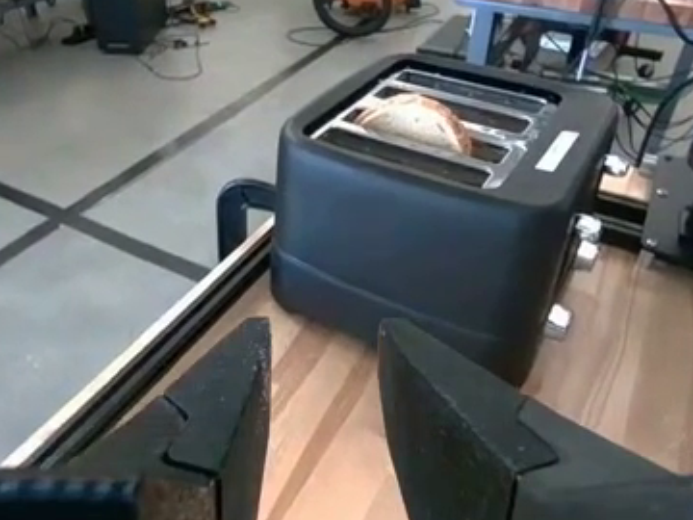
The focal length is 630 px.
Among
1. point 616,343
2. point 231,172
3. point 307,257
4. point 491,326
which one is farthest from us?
point 231,172

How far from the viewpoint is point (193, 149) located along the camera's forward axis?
8.473 ft

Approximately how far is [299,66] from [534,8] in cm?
202.4

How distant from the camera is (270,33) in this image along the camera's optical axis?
3809 mm

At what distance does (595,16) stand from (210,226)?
1.315 meters

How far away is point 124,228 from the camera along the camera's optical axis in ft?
6.897

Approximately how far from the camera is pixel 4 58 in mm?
3315

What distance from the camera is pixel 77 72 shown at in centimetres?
322.1

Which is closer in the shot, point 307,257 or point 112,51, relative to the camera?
point 307,257

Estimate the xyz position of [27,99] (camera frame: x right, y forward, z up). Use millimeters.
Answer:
(-1589, 2919, 803)

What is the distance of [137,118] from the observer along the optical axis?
2.803 metres

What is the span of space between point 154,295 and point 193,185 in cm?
65.1

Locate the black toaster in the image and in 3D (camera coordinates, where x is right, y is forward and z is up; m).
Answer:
[437, 203], at (0.059, 0.421, 0.038)

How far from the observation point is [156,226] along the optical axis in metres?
2.124

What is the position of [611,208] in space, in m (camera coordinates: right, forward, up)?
(0.279, 0.695, 0.055)

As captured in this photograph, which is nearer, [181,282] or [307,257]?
[307,257]

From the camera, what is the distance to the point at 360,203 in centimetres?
45.0

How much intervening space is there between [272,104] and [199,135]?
46.7cm

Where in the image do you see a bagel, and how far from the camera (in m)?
(412, 120), 0.490 m
